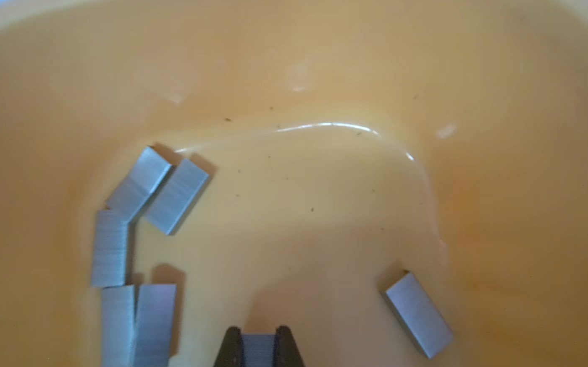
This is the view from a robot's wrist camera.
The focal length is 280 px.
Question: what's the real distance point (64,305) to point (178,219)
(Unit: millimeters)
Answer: 47

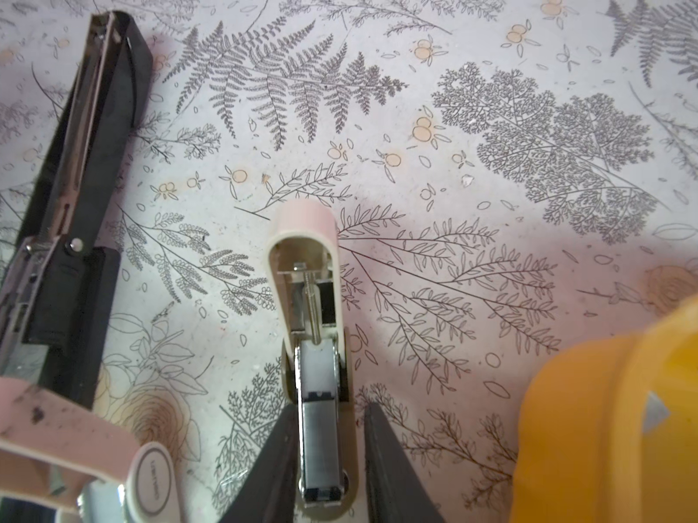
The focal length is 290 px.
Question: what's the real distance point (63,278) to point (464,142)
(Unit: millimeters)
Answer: 213

